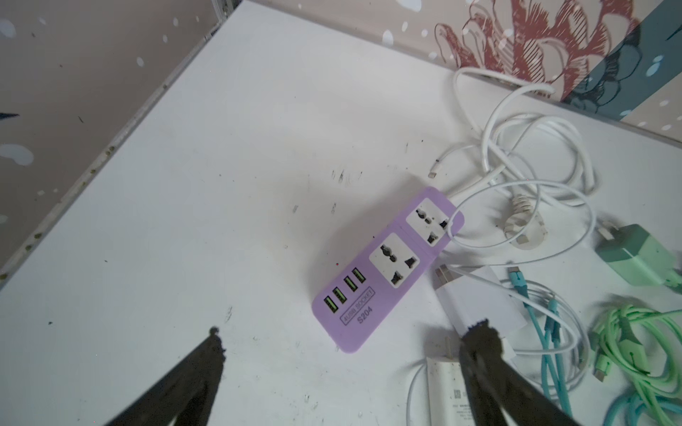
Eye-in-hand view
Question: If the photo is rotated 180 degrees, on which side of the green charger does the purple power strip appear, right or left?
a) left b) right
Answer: b

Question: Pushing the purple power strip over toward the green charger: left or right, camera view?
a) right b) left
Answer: a

